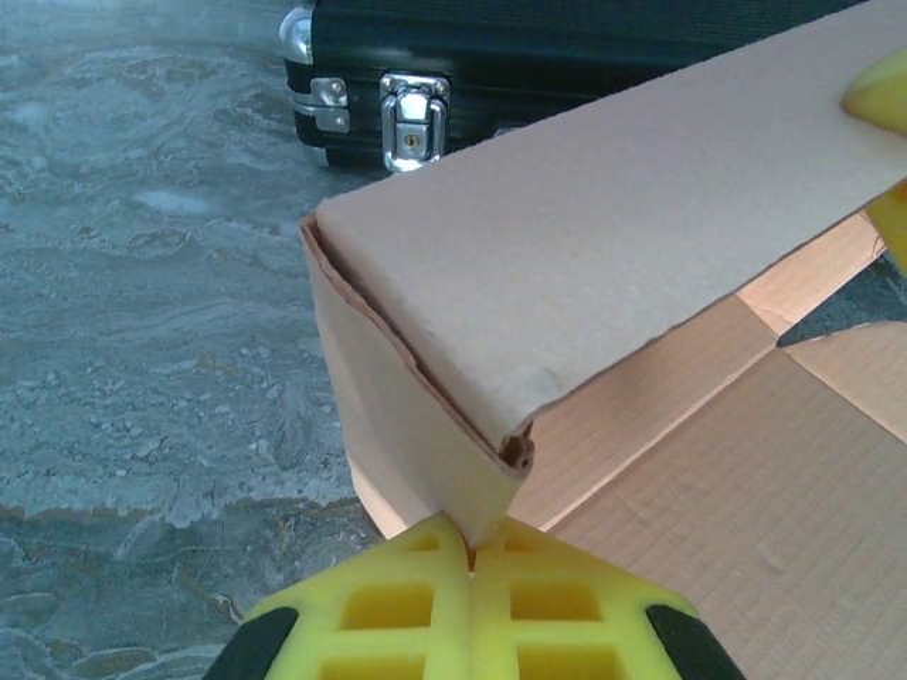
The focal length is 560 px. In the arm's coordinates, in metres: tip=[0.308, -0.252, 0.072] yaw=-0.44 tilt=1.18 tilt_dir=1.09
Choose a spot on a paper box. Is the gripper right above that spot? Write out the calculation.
Paper box: at (595, 242)
Going straight down, the gripper lands at: (468, 550)
Offset right in the image ≈ 0.011 m
Offset up in the image ≈ 0.017 m
Image right, in the arm's axes = (cos(yaw), sin(yaw)) = (cos(-0.44), sin(-0.44)) = (0.905, -0.426)
Image up, in the arm's axes = (-sin(yaw), cos(yaw)) = (0.426, 0.905)
Move = offset right × image right + offset up × image up = 0.011 × (0.905, -0.426) + 0.017 × (0.426, 0.905) = (0.017, 0.011) m
New position = tip + move = (0.308, -0.252) + (0.017, 0.011) = (0.325, -0.241) m
Distance to move = √(0.017² + 0.011²) = 0.02025 m
Lined up (within 0.02 m)? 0.02025 ≥ 0.02, so no
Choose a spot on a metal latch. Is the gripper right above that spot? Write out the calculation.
Metal latch: at (410, 121)
Going straight down, the gripper lands at: (468, 550)
Offset right in the image ≈ -0.021 m
Offset up in the image ≈ 0.170 m
Image right, in the arm's axes = (cos(yaw), sin(yaw)) = (cos(-0.44), sin(-0.44)) = (0.905, -0.426)
Image up, in the arm's axes = (-sin(yaw), cos(yaw)) = (0.426, 0.905)
Move = offset right × image right + offset up × image up = -0.021 × (0.905, -0.426) + 0.170 × (0.426, 0.905) = (0.053, 0.163) m
New position = tip + move = (0.308, -0.252) + (0.053, 0.163) = (0.361, -0.089) m
Distance to move = √(0.053² + 0.163²) = 0.171 m
Lined up (within 0.02 m)? 0.171 ≥ 0.02, so no
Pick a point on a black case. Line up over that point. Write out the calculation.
Black case: at (468, 43)
Going straight down, the gripper lands at: (468, 550)
Offset right in the image ≈ 0.000 m
Offset up in the image ≈ 0.181 m
Image right, in the arm's axes = (cos(yaw), sin(yaw)) = (cos(-0.44), sin(-0.44)) = (0.905, -0.426)
Image up, in the arm's axes = (-sin(yaw), cos(yaw)) = (0.426, 0.905)
Move = offset right × image right + offset up × image up = 0.000 × (0.905, -0.426) + 0.181 × (0.426, 0.905) = (0.077, 0.164) m
New position = tip + move = (0.308, -0.252) + (0.077, 0.164) = (0.385, -0.088) m
Distance to move = √(0.077² + 0.164²) = 0.181 m
Lined up to begin with (within 0.02 m)? 0.181 ≥ 0.02, so no
